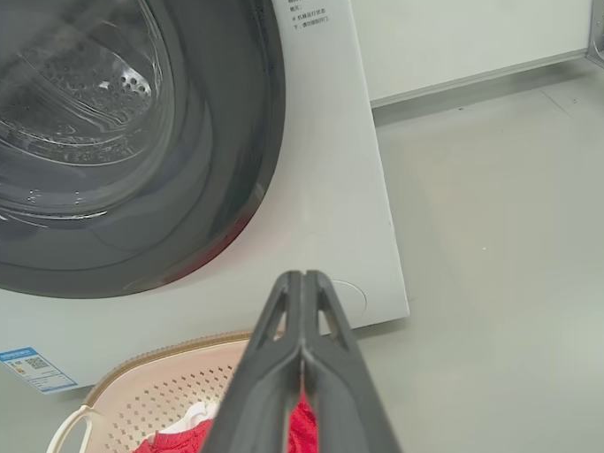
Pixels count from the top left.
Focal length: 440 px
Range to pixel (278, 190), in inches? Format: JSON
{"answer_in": 18.8}
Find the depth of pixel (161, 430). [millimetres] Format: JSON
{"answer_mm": 541}
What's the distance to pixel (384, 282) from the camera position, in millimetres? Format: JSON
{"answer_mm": 563}
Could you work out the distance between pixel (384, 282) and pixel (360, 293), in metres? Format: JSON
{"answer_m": 0.035}
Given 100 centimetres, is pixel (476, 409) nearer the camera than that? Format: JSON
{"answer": true}
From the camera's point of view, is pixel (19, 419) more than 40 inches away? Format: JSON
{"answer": false}
